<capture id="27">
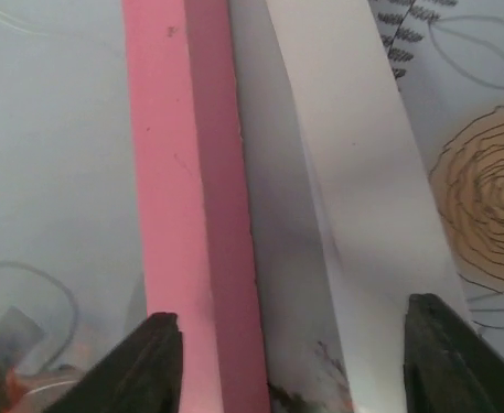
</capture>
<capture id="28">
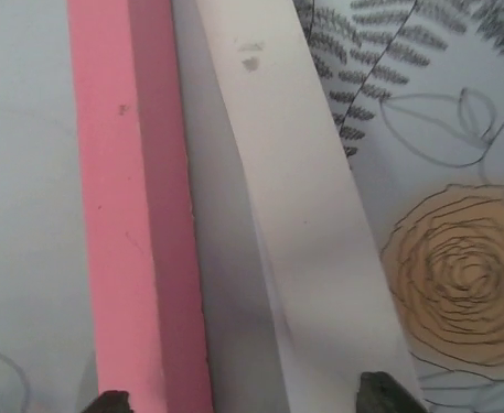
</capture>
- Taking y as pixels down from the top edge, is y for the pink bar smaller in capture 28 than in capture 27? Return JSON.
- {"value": "no"}
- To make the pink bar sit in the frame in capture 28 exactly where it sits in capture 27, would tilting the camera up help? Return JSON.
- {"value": "no"}
